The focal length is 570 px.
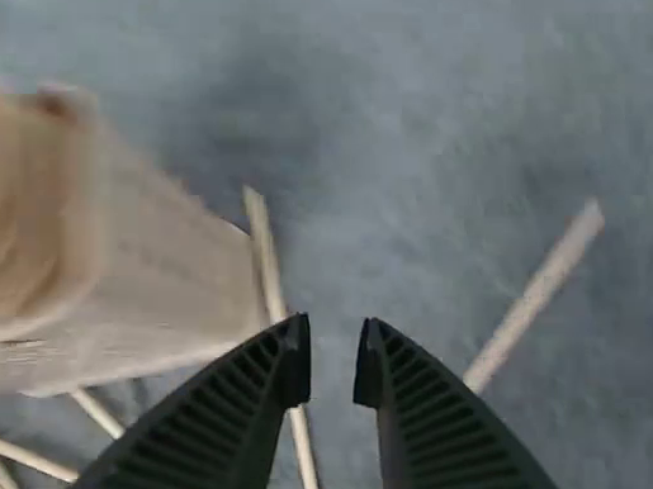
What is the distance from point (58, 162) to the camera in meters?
0.17

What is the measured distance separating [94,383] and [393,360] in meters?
0.25

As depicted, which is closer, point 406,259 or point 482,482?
point 482,482

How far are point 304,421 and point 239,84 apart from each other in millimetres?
201

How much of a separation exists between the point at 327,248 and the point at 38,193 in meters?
0.17

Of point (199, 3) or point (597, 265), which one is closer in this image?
point (597, 265)

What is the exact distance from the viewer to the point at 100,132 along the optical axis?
183mm

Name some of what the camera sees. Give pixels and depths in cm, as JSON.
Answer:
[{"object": "chopstick", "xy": [266, 261], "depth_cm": 31.3}]

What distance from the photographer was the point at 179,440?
0.296 ft

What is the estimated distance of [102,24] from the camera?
0.39 m

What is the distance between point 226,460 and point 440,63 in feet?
0.93

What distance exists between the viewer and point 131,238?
190 mm

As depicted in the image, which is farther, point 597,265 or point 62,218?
point 597,265

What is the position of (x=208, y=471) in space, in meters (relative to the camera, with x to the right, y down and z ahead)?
(-0.017, 0.034, 0.086)

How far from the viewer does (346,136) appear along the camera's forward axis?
32.5 centimetres

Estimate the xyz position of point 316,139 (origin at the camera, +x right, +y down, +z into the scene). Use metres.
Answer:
(-0.006, -0.060, 0.329)

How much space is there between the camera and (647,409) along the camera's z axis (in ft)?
0.84

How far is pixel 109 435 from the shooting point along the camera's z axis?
315 millimetres
